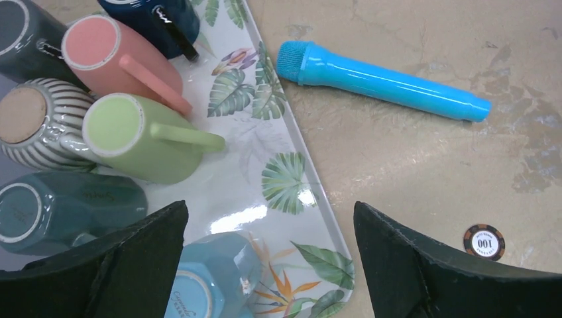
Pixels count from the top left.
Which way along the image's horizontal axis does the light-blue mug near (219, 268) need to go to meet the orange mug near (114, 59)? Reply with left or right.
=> Left
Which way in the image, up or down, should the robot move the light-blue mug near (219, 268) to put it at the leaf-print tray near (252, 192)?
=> Up
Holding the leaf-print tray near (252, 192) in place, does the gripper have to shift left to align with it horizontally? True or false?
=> True
